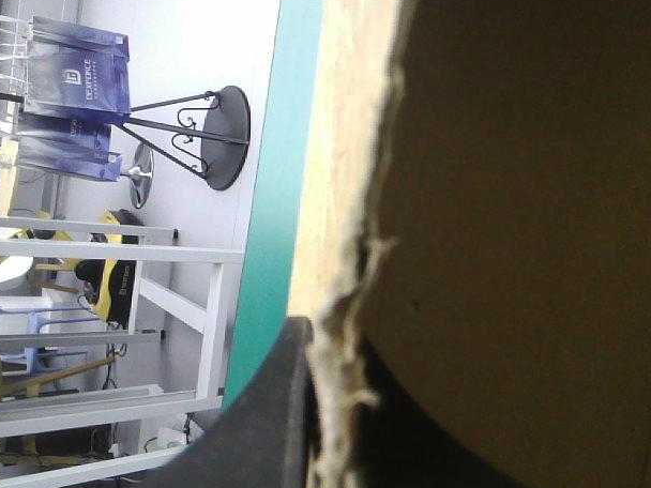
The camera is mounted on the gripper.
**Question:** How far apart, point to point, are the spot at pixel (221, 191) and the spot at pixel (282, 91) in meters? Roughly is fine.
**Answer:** 1.8 m

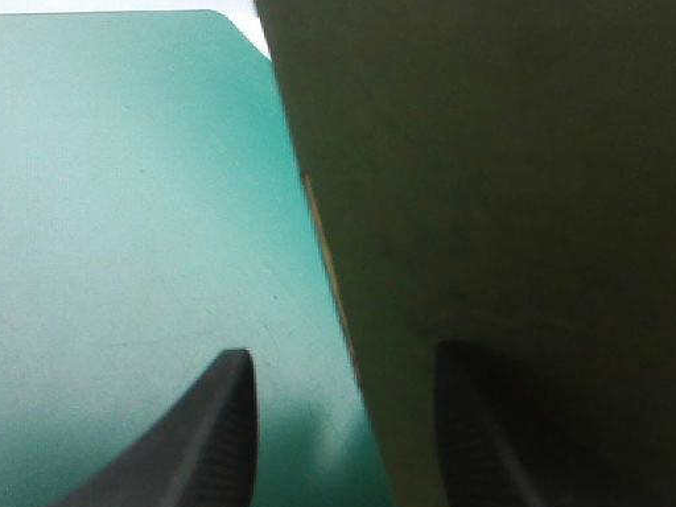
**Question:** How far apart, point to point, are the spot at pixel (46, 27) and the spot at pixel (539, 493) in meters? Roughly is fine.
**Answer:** 0.7 m

